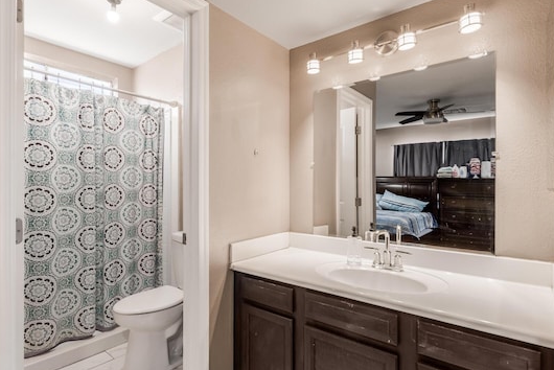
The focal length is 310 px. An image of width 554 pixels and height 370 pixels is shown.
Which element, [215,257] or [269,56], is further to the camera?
[269,56]

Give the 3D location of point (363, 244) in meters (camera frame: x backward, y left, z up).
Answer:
(-1.85, -0.51, -0.35)

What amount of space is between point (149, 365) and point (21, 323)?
1200mm

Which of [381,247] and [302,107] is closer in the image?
[381,247]

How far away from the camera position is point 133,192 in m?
2.56

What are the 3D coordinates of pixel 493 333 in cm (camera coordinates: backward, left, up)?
(-104, -70, -48)

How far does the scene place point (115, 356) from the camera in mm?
2206

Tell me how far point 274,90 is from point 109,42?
5.42ft

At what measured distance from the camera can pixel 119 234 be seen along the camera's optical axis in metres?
2.47

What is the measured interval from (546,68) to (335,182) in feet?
3.72

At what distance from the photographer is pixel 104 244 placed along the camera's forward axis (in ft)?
7.85

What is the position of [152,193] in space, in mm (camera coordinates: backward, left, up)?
(-2678, 1132, -80)

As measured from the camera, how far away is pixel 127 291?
2515mm

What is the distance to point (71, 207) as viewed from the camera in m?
2.18

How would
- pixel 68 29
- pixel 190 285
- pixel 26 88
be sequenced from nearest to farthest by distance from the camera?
pixel 190 285, pixel 26 88, pixel 68 29

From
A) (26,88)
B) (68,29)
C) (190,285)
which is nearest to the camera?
(190,285)

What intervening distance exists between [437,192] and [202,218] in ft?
4.21

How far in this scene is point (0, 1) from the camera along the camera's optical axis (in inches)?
36.7

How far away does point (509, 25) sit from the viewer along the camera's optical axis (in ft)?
4.87

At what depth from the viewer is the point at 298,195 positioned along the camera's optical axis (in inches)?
86.4

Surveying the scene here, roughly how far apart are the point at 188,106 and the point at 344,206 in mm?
1149

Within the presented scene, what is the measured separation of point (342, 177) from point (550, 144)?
3.30 ft

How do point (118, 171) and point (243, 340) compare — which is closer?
point (243, 340)
